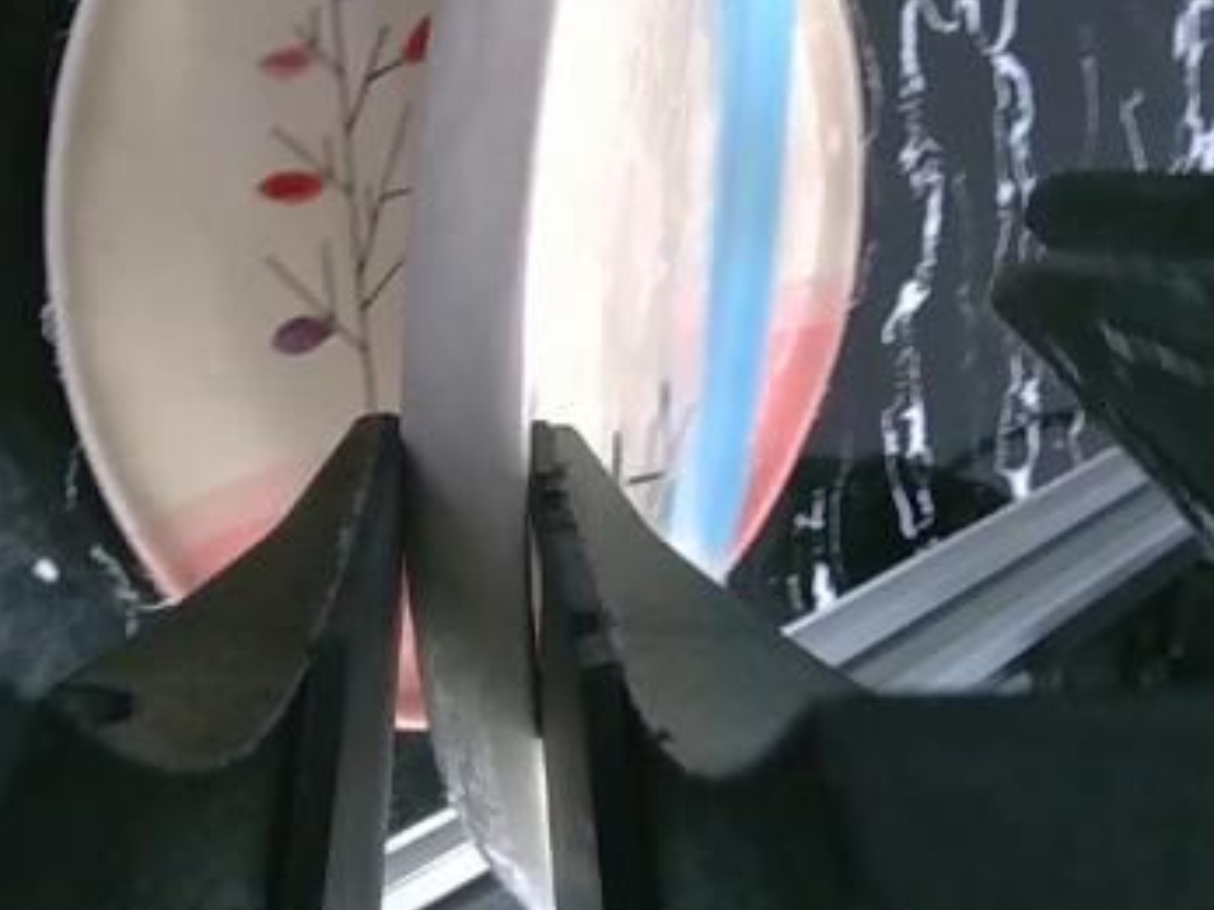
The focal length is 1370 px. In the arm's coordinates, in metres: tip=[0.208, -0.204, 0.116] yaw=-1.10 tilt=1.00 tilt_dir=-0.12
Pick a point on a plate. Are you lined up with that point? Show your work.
Plate: pixel (246, 68)
Where the gripper would land if lowered straight down: (100, 349)
Gap right in the image ≈ 0.028 m
Gap up in the image ≈ 0.046 m
Image right, in the arm's axes = (cos(yaw), sin(yaw)) = (cos(-1.10), sin(-1.10)) = (0.454, -0.891)
Image up, in the arm's axes = (-sin(yaw), cos(yaw)) = (0.891, 0.454)
Move = gap right × image right + gap up × image up = 0.028 × (0.454, -0.891) + 0.046 × (0.891, 0.454) = (0.054, -0.004) m
Target = tip + move = (0.208, -0.204) + (0.054, -0.004) = (0.262, -0.208) m
Length of the move = √(0.054² + (-0.004)²) = 0.054 m
Lined up (within 0.02 m)? 0.054 ≥ 0.02, so no
